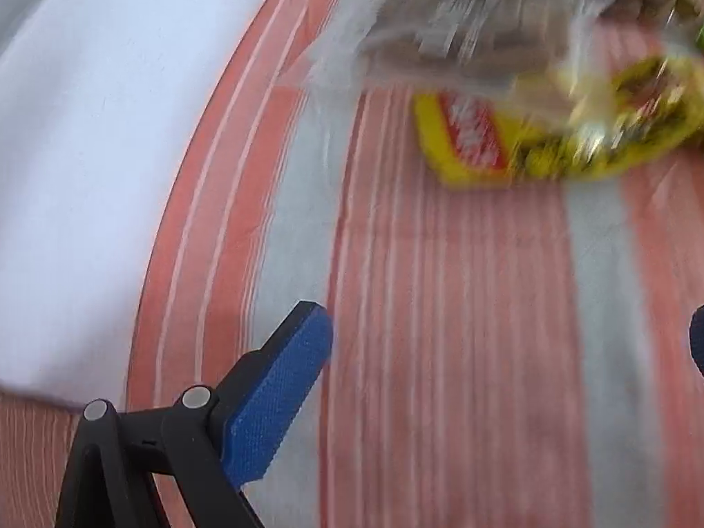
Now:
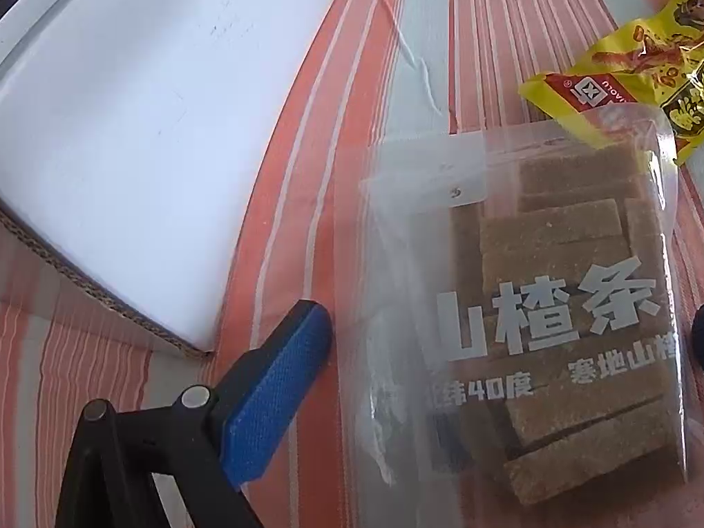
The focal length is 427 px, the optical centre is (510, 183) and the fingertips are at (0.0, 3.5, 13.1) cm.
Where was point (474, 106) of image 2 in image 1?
[367, 197]
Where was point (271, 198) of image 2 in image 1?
[166, 273]
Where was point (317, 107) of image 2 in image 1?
[215, 166]
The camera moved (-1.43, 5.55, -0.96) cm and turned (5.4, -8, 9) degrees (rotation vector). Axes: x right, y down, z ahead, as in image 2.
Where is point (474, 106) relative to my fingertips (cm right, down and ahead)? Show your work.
In image 1: (367, 197)
Lens distortion: small
Without the rotation = (367, 197) rotated by (-5.4, 8, -9) degrees = (436, 253)
Disparity in y = 253 - 106 = 147 px
Pixels from centre = 253 - 183 = 70 px
Depth = (focal length * move down - pixels from centre * move ahead) / disparity = (427 * 5.55 - 70 * (-0.96)) / 147 = (2369.85 - (-67.2)) / 147 = 2437.05 / 147 = 16.6 cm
Right of the camera = (x - centre x) * depth / focal length = (474 - 510) * 16.6 / 427 = -1.4 cm
Down from the camera = (y - centre y) * depth / focal length = (106 - 183) * 16.6 / 427 = -3.0 cm
Offset = (right, down, depth) - fingertips = (-1.4, -3.0, 16.6) - (0.0, 3.5, 13.1) = (-1.4, -6.5, 3.5) cm
Between the fingers? no
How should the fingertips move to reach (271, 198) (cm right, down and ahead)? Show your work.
In image 1: (166, 273)
Lens distortion: too large to triangulate
Depth by eye: about 13.7 cm
Right of the camera: about -8.6 cm
Down from the camera: about 0.5 cm
Offset = (right, down, depth) - fingertips = (-8.6, 0.5, 13.7) - (0.0, 3.5, 13.1) = (-8.6, -3.0, 0.6) cm
Between the fingers? no
